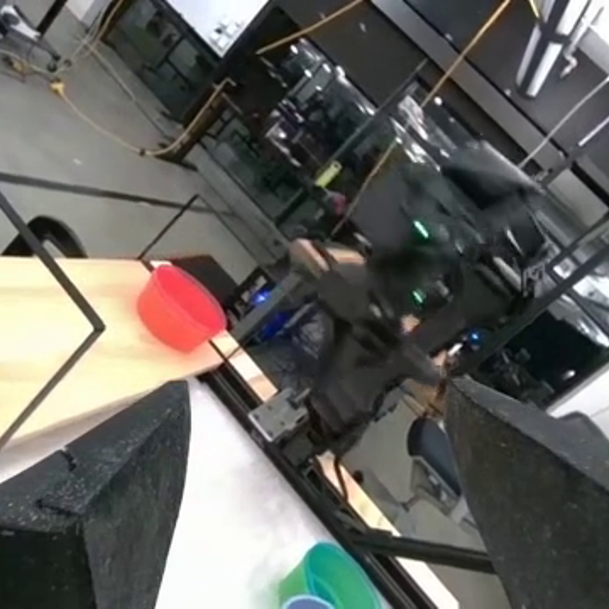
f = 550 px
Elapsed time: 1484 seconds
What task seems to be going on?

Handling or sorting colored bowls

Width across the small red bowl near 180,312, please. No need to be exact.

Probably around 11 cm.

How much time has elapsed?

1484 seconds

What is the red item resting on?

A light wooden tabletop

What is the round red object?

It is a red plastic bowl.

